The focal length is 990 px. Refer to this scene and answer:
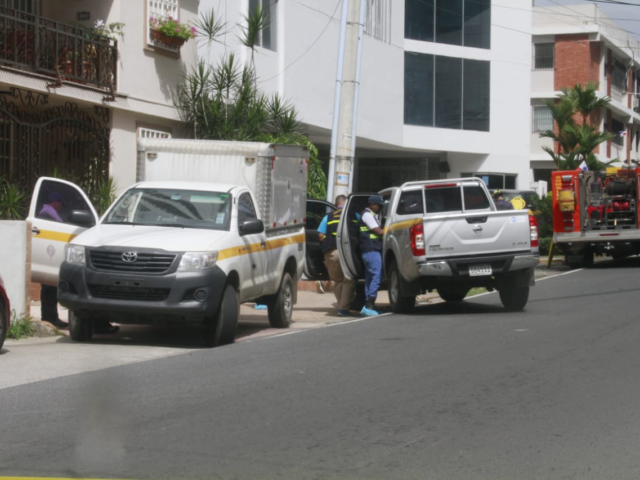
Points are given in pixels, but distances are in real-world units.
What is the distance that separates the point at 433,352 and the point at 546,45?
42.0 meters

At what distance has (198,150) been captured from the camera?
13.9 m

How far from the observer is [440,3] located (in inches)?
1493

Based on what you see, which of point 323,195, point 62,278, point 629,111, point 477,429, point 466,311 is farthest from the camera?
point 629,111

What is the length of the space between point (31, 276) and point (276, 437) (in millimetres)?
7426

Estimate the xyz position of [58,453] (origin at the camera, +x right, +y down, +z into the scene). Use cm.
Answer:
(-158, 130, 599)

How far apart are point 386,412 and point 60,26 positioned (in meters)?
14.0

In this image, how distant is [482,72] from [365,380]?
32.1 metres

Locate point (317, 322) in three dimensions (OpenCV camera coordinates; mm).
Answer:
(-43, 1262, 15078)

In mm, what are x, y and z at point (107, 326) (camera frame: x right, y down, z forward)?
(-2746, 1114, 12781)

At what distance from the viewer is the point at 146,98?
2029 cm

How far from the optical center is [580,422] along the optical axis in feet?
22.8

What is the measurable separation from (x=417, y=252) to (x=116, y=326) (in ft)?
14.6

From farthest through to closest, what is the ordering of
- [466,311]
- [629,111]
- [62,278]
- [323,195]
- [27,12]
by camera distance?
[629,111] → [323,195] → [27,12] → [466,311] → [62,278]

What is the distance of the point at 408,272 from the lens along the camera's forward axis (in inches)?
584

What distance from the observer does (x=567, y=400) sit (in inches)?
304

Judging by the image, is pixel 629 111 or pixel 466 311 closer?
pixel 466 311

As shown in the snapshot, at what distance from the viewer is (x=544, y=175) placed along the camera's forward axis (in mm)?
50755

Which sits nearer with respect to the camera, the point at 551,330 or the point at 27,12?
the point at 551,330

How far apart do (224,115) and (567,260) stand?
10423 millimetres

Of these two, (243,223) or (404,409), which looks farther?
(243,223)

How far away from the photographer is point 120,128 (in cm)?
1991

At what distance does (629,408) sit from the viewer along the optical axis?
742 cm
